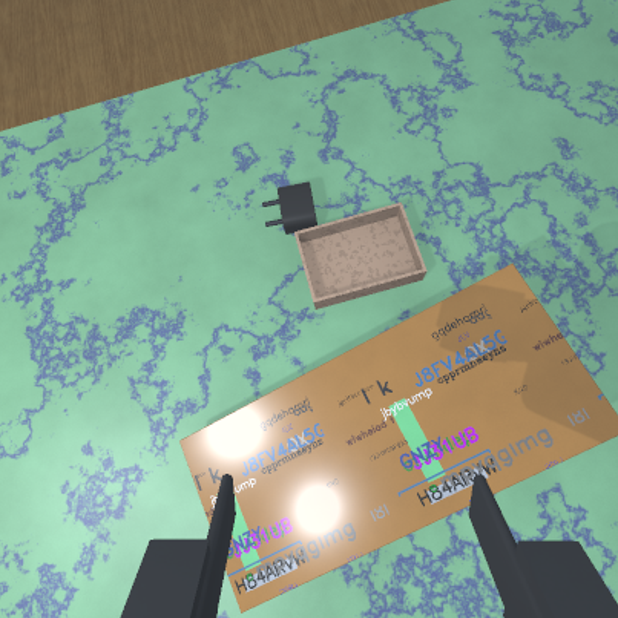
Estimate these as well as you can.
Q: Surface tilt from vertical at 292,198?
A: 90°
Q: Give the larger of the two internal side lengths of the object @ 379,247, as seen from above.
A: 3.4 inches
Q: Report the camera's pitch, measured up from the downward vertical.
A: 16°
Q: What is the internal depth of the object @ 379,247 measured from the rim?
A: 0.8 inches
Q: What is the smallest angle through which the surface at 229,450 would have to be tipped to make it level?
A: 10°
